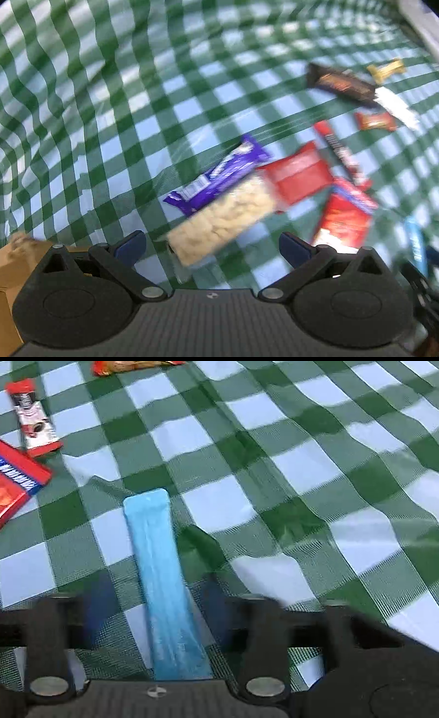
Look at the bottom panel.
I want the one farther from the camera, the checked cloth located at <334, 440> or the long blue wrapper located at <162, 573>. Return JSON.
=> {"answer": "checked cloth"}
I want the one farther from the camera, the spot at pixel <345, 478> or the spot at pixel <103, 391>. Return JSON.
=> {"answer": "spot at pixel <103, 391>"}
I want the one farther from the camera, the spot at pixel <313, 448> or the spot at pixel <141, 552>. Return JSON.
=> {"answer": "spot at pixel <313, 448>"}
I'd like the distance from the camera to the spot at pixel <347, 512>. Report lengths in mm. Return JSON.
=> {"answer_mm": 187}
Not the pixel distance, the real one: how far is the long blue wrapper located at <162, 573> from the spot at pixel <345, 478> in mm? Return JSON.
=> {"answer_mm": 115}
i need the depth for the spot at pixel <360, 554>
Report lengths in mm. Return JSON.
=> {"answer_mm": 175}
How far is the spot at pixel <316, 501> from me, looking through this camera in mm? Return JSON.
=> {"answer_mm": 192}
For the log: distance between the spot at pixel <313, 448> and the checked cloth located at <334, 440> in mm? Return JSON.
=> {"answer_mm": 16}
